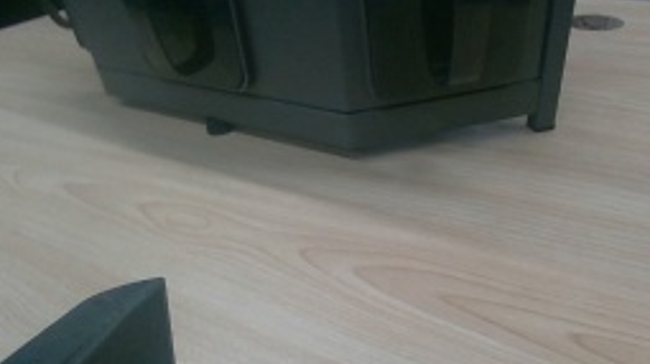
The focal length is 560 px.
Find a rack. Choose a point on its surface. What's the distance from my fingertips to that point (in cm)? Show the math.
Where the fingertips would meet: at (422, 294), depth: about 11.2 cm
Rack: at (337, 44), depth: about 25.8 cm
Forward = object depth - fingertip depth = 25.8 - 11.2 = 14.6 cm
Right of the fingertips: about -2.8 cm
Down from the fingertips: about -10.8 cm
Distance = sqrt(forward^2 + right^2 + down^2) = sqrt(14.6^2 + (-2.8)^2 + (-10.8)^2) = 18.4 cm
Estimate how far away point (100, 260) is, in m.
0.240
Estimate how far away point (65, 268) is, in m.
0.237
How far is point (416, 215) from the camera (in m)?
0.256
